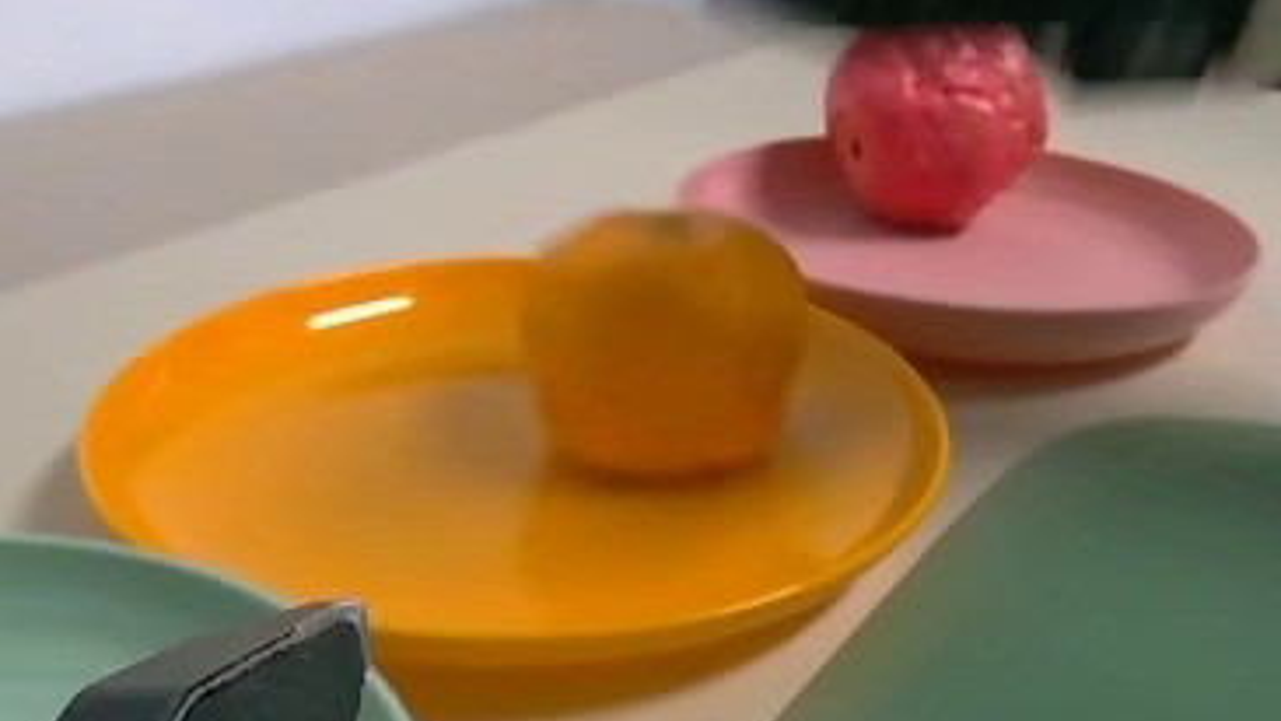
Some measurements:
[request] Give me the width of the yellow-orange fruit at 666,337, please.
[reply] 2.6 in
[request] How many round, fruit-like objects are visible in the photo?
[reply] There are two round, fruit-like objects visible.
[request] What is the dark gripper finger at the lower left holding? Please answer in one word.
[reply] Nothing
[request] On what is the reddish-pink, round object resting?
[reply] On a pink plate
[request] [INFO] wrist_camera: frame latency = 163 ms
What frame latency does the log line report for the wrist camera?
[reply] 163 ms
